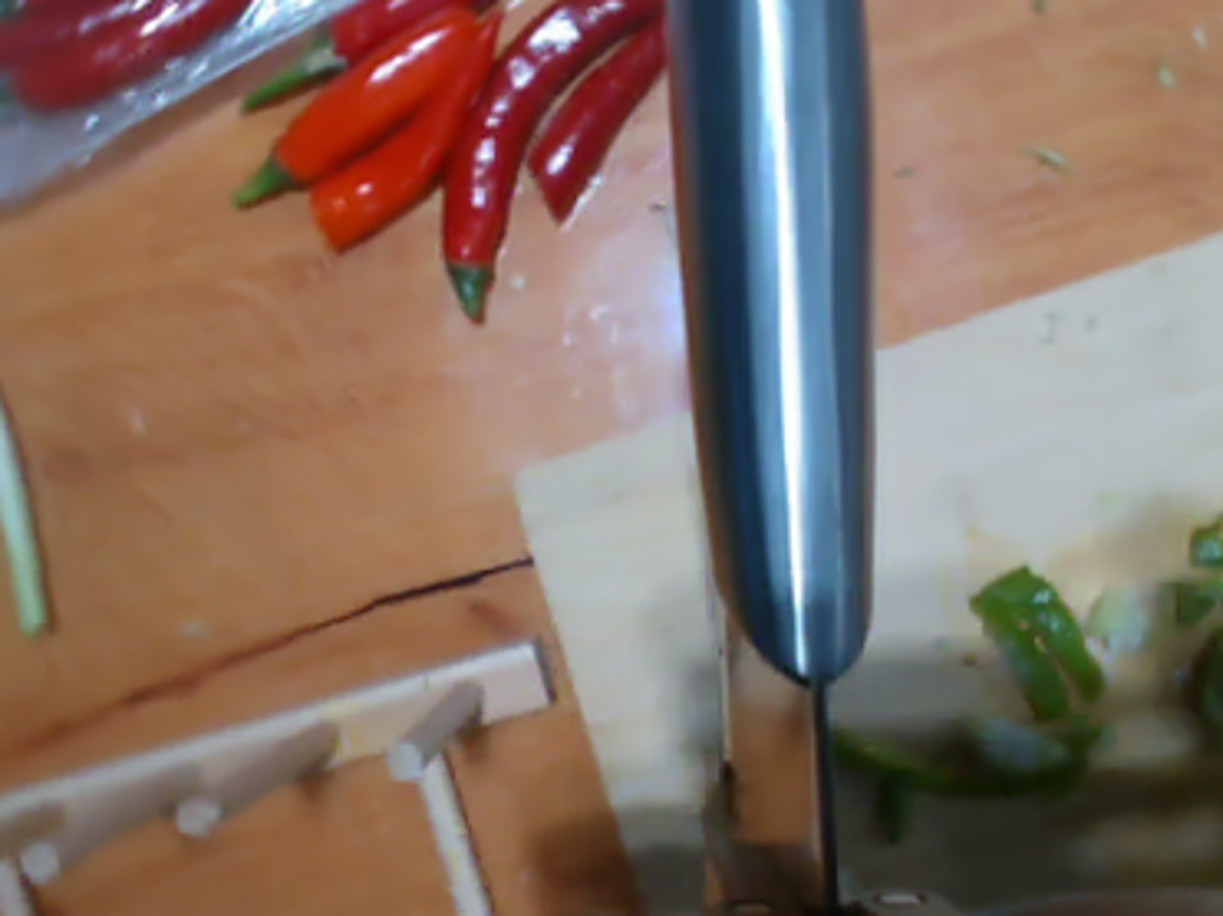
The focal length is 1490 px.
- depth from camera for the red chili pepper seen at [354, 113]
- 41.1 centimeters.
